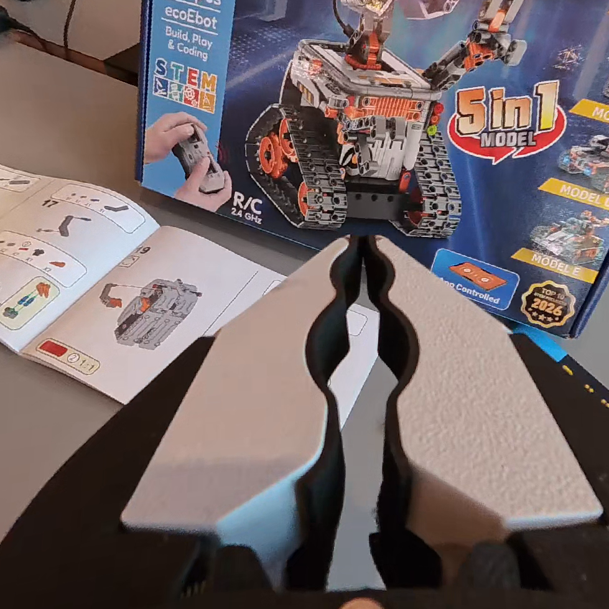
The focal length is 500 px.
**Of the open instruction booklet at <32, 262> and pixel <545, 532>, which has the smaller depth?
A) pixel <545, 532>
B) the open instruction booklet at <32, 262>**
A) pixel <545, 532>

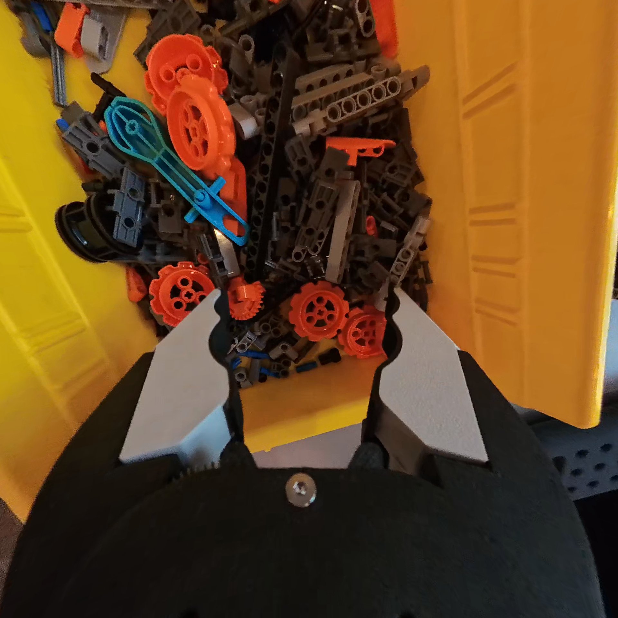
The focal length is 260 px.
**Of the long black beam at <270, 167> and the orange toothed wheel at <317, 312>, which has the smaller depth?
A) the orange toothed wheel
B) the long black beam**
B) the long black beam

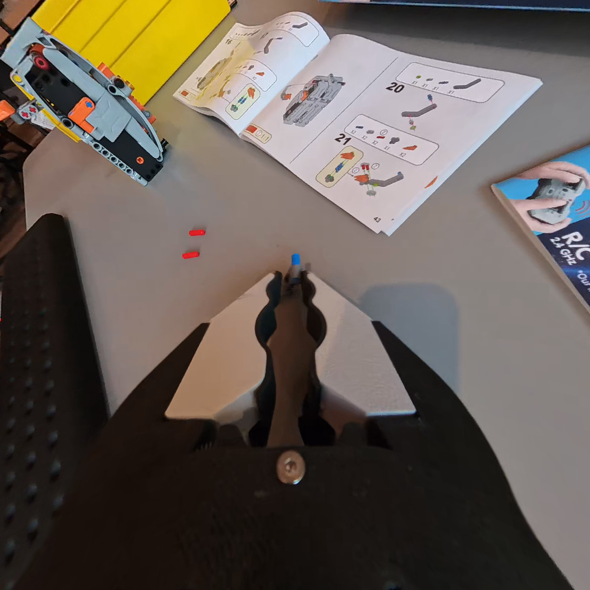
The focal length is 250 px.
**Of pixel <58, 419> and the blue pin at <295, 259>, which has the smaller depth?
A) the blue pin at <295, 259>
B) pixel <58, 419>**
A) the blue pin at <295, 259>

